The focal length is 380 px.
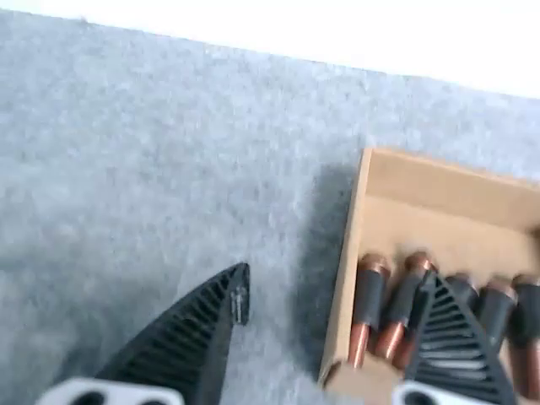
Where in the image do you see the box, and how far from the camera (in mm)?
(440, 180), 260 mm

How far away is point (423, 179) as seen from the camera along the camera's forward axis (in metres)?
0.262

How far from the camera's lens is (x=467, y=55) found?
0.410m

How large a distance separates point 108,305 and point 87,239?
4.7cm

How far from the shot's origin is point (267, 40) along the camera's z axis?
417 mm

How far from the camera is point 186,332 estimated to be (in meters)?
0.093

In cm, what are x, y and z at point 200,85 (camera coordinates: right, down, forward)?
(-7.4, -10.8, 35.3)

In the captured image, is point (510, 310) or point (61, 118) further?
point (61, 118)

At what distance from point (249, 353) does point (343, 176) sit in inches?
6.01

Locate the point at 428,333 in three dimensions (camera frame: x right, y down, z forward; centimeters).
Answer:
(3.6, 3.2, 9.4)

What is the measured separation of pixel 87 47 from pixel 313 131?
0.239 m

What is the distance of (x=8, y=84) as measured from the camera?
317mm

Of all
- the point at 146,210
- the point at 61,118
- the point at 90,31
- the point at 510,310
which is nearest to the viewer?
the point at 510,310

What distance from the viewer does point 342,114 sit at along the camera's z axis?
1.146 feet

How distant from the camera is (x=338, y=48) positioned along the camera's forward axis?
0.417 m

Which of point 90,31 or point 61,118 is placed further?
point 90,31

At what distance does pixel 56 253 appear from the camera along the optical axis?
21.6 centimetres

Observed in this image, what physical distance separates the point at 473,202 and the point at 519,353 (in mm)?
102
